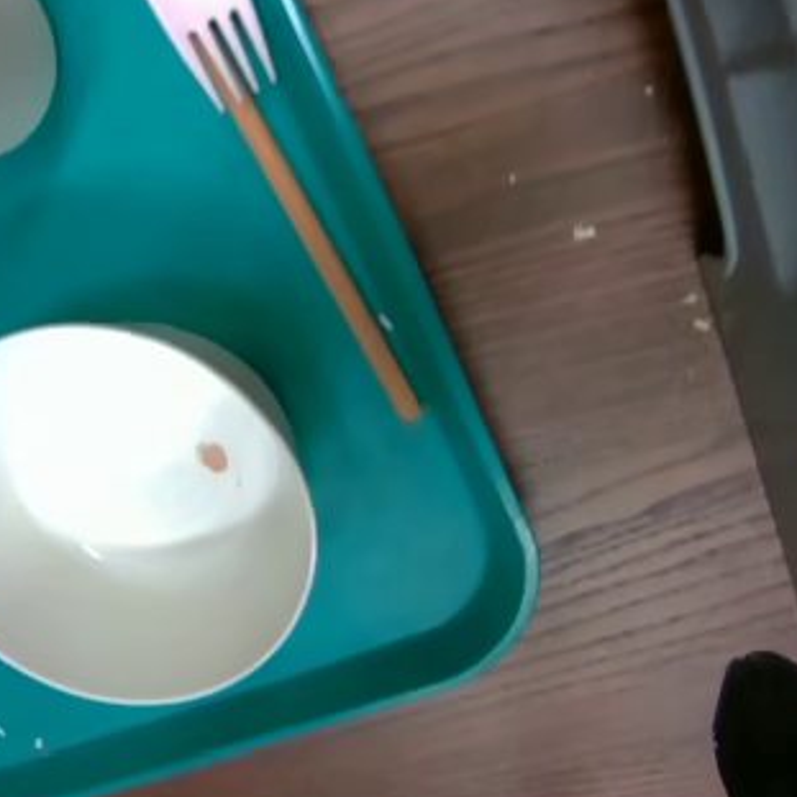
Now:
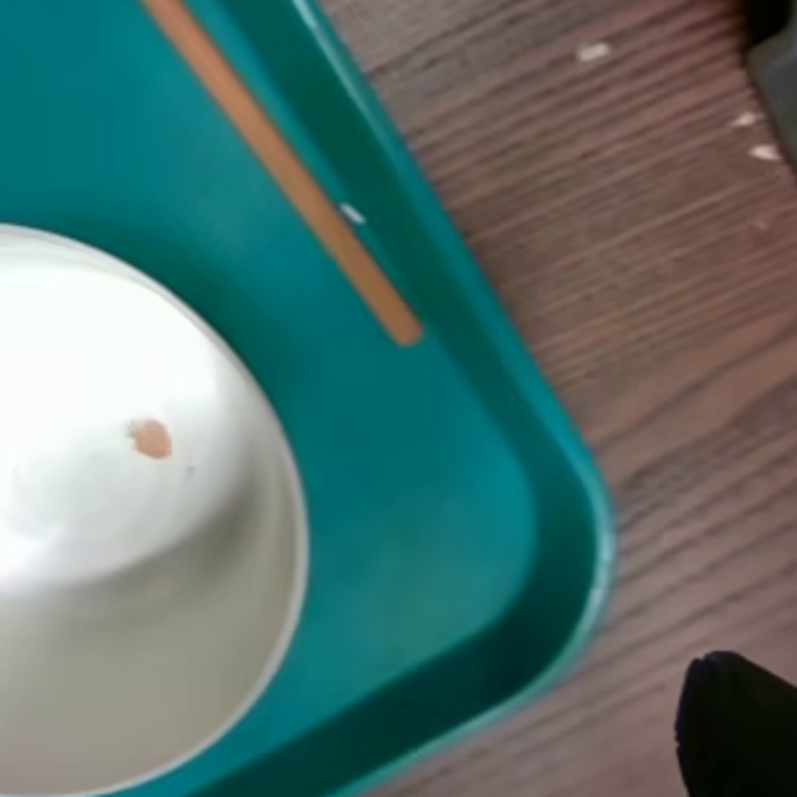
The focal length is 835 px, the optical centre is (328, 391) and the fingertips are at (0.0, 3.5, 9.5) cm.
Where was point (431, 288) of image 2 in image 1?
[433, 383]
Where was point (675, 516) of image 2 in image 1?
[592, 570]
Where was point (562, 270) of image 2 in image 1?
[536, 382]
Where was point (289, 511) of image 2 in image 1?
[305, 521]
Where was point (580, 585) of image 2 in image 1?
[512, 607]
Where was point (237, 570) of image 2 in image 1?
[262, 555]
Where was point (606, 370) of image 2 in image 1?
[559, 459]
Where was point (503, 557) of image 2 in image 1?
[459, 578]
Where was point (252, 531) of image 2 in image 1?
[276, 531]
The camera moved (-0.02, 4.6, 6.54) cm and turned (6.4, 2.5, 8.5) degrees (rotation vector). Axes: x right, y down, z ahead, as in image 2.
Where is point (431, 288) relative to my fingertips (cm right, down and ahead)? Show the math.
Same point in image 1: (433, 383)
Lens distortion: small
Without the rotation = (433, 383) rotated by (-6.4, -2.5, -8.5) degrees = (401, 463)
Disparity in y = 463 − 288 = 175 px
Pixels from centre = 463 − 391 = 72 px
Depth = (focal length × move down − pixels from centre × move ahead) ÷ disparity = (835 × 4.6 − 72 × 6.54) ÷ 175 = (3841 − 470.88) ÷ 175 = 3370.12 ÷ 175 = 19.3 cm
Right of the camera = (x − centre x) × depth ÷ focal length = (431 − 328) × 19.3 ÷ 835 = 2.4 cm
Down from the camera = (y − centre y) × depth ÷ focal length = (288 − 391) × 19.3 ÷ 835 = -2.4 cm
From the fingertips = (right, down, depth) − fingertips = (2.4, -2.4, 19.3) − (0.0, 3.5, 9.5) = (2.4, -5.9, 9.8) cm
Is that point where the fingertips would close? no
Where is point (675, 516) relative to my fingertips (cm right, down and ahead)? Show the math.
Same point in image 1: (592, 570)
Lens distortion: small
Without the rotation = (592, 570) rotated by (-6.4, -2.5, -8.5) degrees = (590, 627)
Disparity in y = 627 − 516 = 111 px
Pixels from centre = 627 − 391 = 236 px
Depth = (focal length × move down − pixels from centre × move ahead) ÷ disparity = (835 × 4.6 − 236 × 6.54) ÷ 111 = (3841 − 1543.44) ÷ 111 = 2297.56 ÷ 111 = 20.7 cm
Right of the camera = (x − centre x) × depth ÷ focal length = (675 − 328) × 20.7 ÷ 835 = 8.6 cm
Down from the camera = (y − centre y) × depth ÷ focal length = (516 − 391) × 20.7 ÷ 835 = 3.1 cm
From the fingertips = (right, down, depth) − fingertips = (8.6, 3.1, 20.7) − (0.0, 3.5, 9.5) = (8.6, -0.4, 11.2) cm
Is that point where the fingertips would close? no
